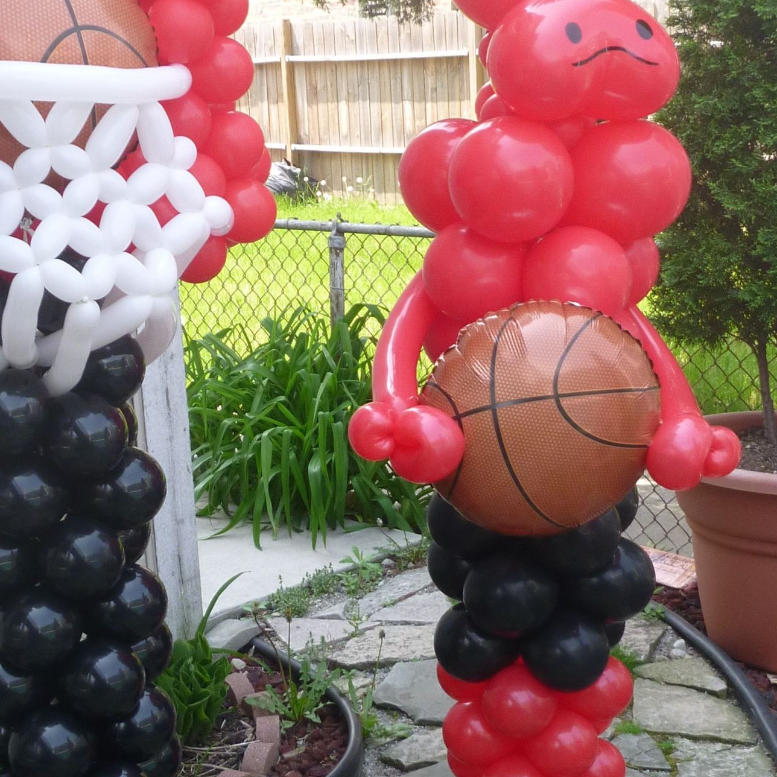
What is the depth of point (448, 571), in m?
2.74
